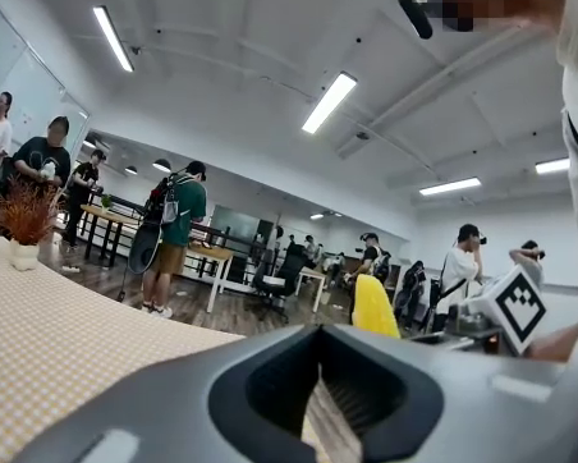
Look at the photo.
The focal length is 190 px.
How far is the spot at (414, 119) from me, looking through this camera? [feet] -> ~7.8 ft.
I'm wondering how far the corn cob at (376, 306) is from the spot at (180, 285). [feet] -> ~10.8 ft.
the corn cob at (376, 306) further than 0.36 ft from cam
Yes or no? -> Yes.
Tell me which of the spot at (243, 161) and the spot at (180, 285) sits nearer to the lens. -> The spot at (180, 285).
